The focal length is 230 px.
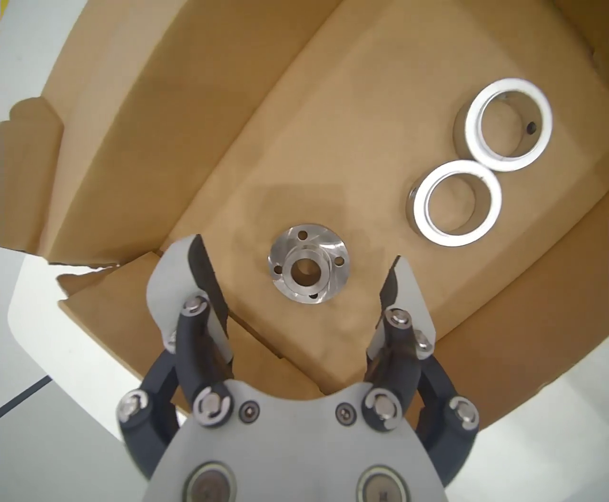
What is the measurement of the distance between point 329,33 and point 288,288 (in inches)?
6.23

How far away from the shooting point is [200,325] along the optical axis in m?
0.076

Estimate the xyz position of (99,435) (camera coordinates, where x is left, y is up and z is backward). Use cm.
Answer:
(37.5, -34.5, -39.3)

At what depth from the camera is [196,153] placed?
13.5 cm

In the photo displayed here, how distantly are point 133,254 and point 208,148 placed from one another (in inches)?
3.62

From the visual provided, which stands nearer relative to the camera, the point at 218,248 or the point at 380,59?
the point at 380,59

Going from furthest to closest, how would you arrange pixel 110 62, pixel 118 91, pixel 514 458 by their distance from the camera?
pixel 514 458 → pixel 110 62 → pixel 118 91

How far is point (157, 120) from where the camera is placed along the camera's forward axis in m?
0.106

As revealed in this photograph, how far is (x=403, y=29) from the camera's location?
12.0 centimetres

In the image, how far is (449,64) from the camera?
12.1 centimetres

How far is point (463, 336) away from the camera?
0.148 m

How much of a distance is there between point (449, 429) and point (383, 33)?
0.188 meters

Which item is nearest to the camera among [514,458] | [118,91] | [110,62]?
[118,91]

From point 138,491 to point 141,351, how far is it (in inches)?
19.16

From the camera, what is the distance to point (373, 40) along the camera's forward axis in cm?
12.3

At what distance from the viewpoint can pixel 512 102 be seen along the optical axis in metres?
0.119

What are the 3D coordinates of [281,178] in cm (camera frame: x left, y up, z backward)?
(1.0, 5.0, -15.0)

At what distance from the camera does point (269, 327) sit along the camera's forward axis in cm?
17.8

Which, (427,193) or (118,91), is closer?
(118,91)

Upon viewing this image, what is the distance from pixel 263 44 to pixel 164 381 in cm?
15.8

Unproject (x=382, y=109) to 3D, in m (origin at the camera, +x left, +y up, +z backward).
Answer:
(-0.051, 0.086, -0.132)

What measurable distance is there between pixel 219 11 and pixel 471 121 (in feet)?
0.440

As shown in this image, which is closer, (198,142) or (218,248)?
(198,142)
